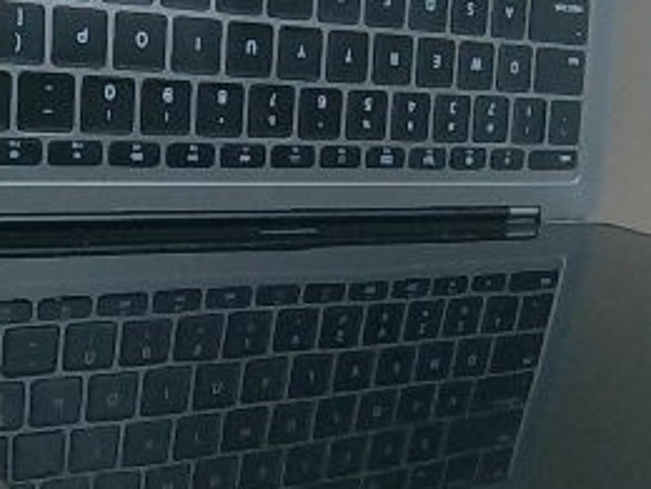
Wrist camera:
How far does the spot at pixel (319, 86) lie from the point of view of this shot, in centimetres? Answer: 37.3 cm.
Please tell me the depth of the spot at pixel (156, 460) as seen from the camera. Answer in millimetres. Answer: 181 mm.
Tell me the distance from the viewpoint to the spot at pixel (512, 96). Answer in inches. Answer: 16.8 in.
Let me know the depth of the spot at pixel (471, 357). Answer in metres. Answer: 0.259 m.
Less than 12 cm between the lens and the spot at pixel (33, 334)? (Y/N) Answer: N.
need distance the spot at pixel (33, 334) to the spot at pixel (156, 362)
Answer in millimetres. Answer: 28 mm.
